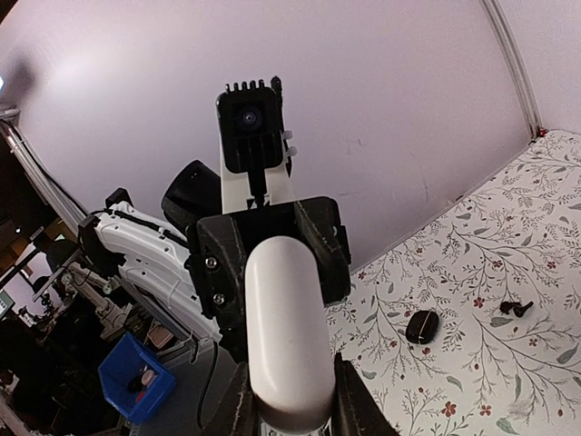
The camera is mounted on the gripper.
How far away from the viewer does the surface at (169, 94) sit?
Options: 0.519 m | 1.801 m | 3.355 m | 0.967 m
0.519 m
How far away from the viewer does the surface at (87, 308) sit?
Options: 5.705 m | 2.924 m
2.924 m
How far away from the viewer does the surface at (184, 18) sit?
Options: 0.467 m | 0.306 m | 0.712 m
0.467 m
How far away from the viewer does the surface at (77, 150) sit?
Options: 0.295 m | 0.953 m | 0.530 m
0.530 m
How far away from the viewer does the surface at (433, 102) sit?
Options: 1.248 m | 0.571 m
0.571 m
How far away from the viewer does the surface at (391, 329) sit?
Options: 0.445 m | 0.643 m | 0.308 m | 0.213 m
0.445 m
